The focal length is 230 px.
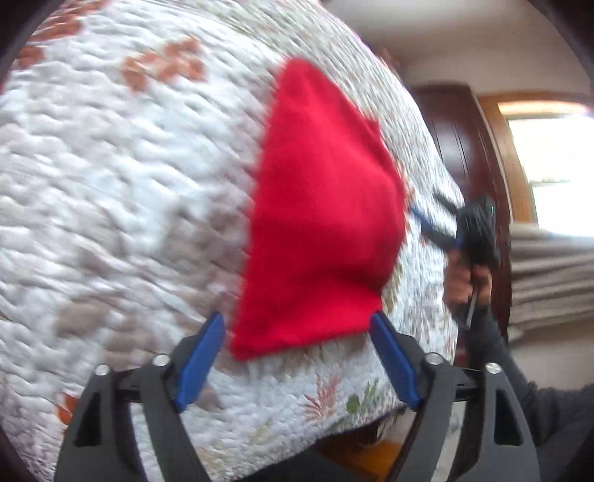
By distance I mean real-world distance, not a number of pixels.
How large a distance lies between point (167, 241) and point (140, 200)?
0.03 meters

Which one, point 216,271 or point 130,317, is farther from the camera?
point 216,271

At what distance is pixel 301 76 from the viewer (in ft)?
0.58

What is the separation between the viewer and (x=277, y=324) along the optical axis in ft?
0.58

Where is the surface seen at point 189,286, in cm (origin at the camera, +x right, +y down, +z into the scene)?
(-7.0, 2.2, 13.6)

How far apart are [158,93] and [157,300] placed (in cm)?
14.2

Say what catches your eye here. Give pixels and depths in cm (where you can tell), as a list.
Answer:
- bright window [549, 167]
- small red knit garment [319, 207]
- quilted floral bedspread [111, 185]: 9.8 cm
- dark wooden door [463, 148]: 99.5 cm

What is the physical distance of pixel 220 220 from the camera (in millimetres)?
151

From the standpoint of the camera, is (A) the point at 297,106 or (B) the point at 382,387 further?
(B) the point at 382,387

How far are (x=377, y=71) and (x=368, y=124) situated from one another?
13.6 cm

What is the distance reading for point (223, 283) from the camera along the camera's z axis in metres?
0.15

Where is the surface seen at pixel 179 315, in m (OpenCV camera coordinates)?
(-0.077, 0.041, 0.130)

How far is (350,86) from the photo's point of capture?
9.38 inches

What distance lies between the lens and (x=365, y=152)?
246mm

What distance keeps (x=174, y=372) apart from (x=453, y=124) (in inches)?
65.74

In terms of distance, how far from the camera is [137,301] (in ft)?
0.36

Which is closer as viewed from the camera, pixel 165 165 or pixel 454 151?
pixel 165 165

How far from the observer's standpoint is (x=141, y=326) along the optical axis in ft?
0.37
